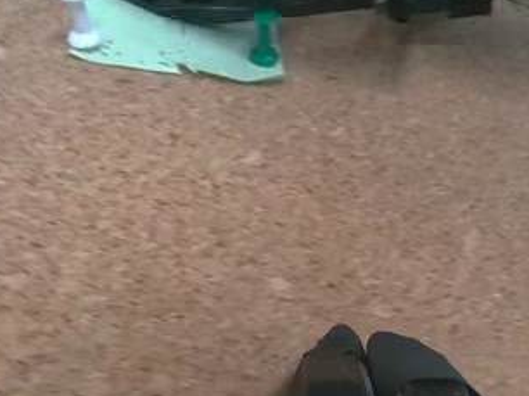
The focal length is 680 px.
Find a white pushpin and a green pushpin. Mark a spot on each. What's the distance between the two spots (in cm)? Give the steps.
White pushpin: pixel (85, 35), depth: about 15.3 cm
Green pushpin: pixel (265, 56), depth: about 16.8 cm
Gap in the image plane: about 4.0 cm
Depth gap = 16.8 - 15.3 = 1.5 cm
Total distance = sqrt(gap in the image plane^2 + depth gap^2) = sqrt(4.0^2 + 1.5^2) = 4.3 cm
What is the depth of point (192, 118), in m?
0.147
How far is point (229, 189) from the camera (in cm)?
13.4
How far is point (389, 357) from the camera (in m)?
0.095
